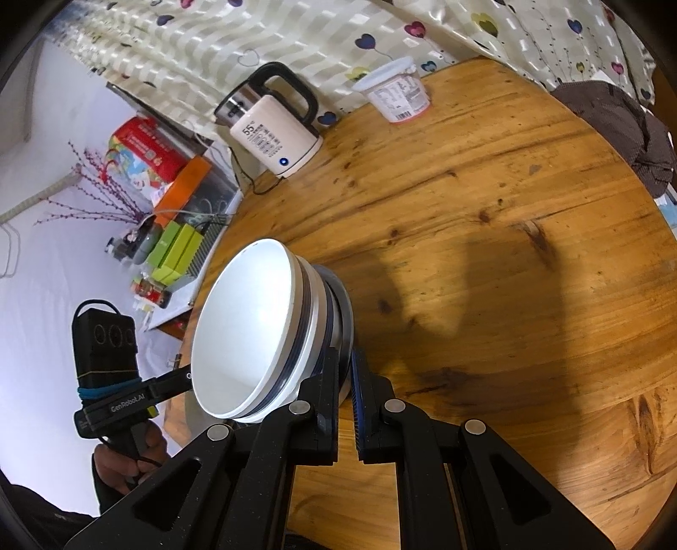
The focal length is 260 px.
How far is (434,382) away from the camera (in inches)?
6.11

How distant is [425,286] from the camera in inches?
7.78

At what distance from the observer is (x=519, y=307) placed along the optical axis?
0.457 ft

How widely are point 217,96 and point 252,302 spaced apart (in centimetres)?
69.1

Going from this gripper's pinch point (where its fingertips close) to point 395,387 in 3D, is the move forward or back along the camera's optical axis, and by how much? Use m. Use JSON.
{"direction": "forward", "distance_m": 0.042}

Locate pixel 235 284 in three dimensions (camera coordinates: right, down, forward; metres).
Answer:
(-0.072, -0.002, 0.174)

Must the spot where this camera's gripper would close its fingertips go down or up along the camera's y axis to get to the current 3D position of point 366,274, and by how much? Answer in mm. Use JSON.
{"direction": "up", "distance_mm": 48}

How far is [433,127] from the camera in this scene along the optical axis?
29.7 cm

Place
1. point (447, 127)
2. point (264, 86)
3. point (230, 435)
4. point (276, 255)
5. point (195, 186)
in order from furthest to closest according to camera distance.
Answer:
point (195, 186) → point (264, 86) → point (447, 127) → point (276, 255) → point (230, 435)

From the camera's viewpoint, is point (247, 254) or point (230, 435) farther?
point (247, 254)

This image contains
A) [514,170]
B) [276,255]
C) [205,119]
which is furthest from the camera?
[205,119]

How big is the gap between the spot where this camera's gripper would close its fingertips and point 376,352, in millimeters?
75

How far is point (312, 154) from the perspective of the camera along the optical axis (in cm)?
51.8

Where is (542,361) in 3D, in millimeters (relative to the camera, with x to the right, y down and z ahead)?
(121, 44, 114)

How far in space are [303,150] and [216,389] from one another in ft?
1.68

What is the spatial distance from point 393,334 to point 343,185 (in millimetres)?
251

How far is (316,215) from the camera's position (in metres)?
0.37

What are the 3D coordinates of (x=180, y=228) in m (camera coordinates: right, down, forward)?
(-0.480, -0.180, 0.674)

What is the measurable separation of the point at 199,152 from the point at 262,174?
29.2 centimetres

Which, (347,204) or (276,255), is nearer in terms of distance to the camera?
(276,255)

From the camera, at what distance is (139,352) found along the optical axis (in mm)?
976

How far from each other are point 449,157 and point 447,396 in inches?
9.64

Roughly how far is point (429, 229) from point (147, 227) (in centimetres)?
80.0

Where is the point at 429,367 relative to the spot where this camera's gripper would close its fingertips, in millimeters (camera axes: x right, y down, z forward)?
(61, 18, 34)

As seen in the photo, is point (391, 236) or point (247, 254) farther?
point (391, 236)

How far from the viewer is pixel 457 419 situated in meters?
0.13

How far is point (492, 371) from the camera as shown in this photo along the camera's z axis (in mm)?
133
